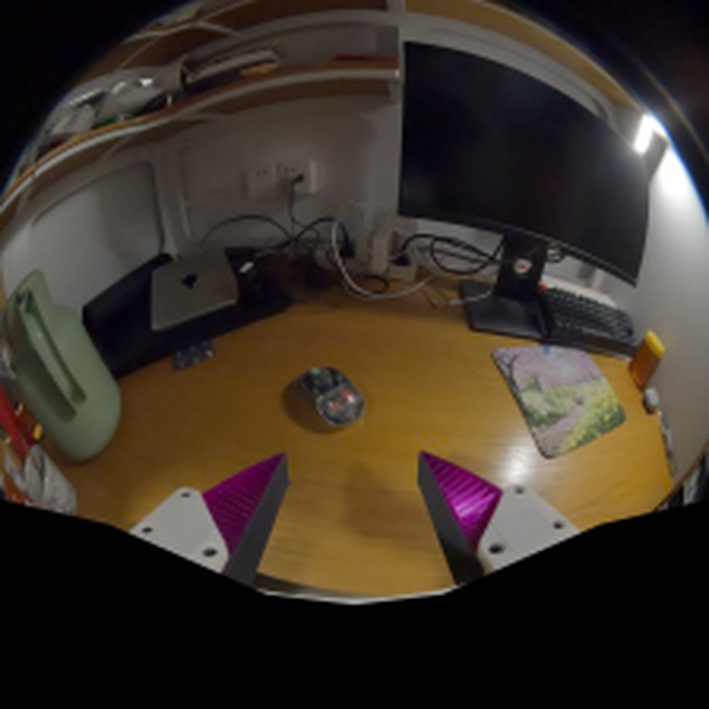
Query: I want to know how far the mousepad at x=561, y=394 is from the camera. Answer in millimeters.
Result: 354 mm
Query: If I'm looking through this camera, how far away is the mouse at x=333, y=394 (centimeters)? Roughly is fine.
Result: 32 cm
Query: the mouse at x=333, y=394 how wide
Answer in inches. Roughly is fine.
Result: 2 in
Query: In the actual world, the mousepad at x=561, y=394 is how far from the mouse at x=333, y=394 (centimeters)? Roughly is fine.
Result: 36 cm
